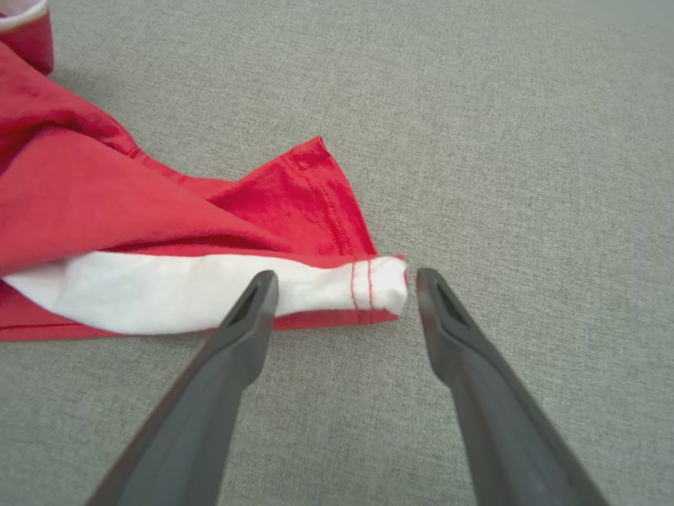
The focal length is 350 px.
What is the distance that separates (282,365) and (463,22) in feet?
0.896

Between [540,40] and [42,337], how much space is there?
1.188 feet

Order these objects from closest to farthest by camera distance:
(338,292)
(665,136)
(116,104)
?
(338,292)
(116,104)
(665,136)

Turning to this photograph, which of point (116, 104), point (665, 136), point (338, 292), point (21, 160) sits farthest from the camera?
point (665, 136)

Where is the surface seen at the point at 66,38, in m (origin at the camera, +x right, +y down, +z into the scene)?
(-0.176, -0.140, 0.216)

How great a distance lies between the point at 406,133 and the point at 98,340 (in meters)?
0.189

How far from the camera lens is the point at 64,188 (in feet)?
0.452

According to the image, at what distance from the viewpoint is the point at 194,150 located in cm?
18.5

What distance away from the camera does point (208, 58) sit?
0.214m

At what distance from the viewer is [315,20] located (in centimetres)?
23.9

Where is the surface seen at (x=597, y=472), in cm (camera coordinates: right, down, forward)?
(11.0, 9.2, 14.3)

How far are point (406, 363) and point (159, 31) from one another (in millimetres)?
253

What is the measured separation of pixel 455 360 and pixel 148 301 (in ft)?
0.344

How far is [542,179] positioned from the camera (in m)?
0.197

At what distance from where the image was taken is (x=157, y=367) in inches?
5.86

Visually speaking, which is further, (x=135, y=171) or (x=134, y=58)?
(x=134, y=58)

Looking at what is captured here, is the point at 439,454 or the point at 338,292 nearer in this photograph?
the point at 338,292

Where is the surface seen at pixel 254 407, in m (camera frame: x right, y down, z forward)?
(-0.035, 0.065, 0.146)

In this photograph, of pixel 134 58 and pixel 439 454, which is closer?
pixel 439 454

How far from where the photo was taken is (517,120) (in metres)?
0.214

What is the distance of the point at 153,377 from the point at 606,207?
248 mm

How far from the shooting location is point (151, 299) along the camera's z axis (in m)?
0.124

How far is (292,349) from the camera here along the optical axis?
15.3 cm
